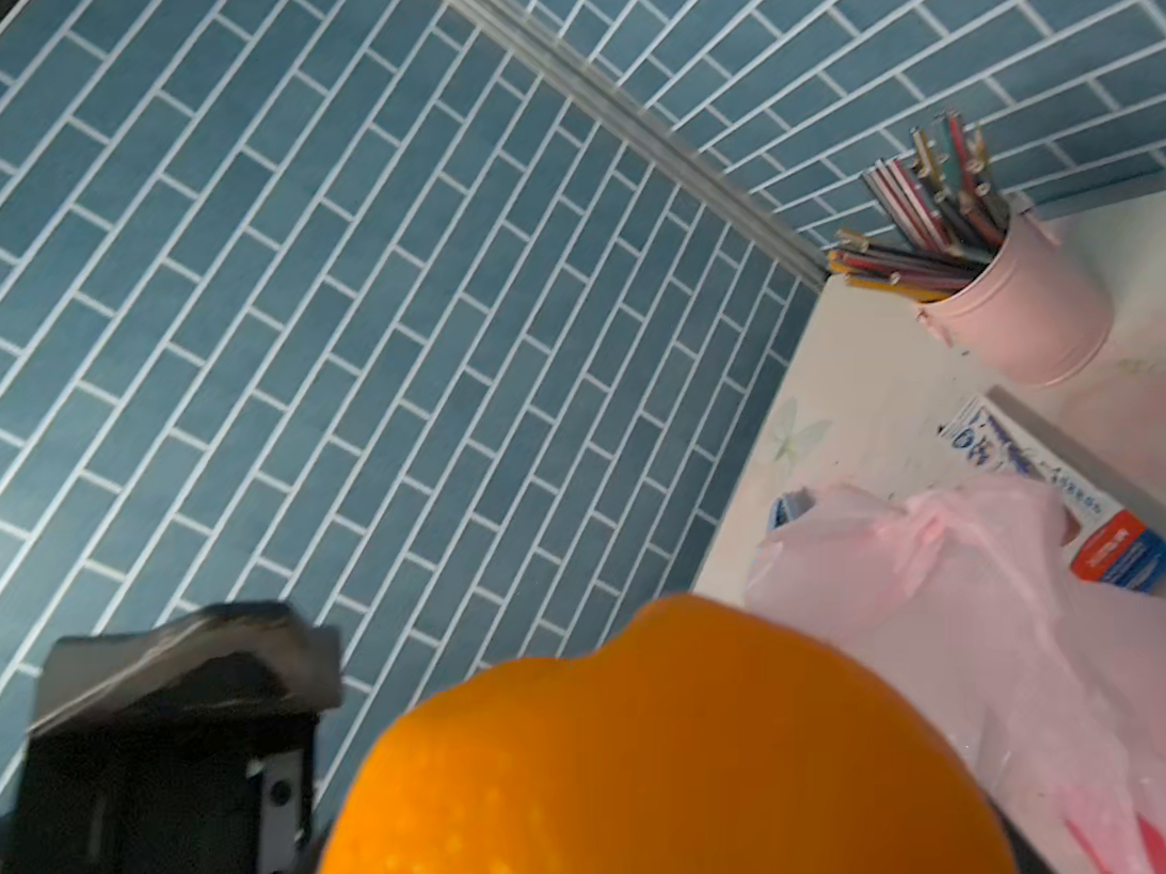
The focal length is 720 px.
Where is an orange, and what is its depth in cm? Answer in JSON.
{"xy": [504, 859], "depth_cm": 5.5}
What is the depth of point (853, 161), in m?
0.76
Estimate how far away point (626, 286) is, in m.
0.87
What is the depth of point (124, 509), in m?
0.66
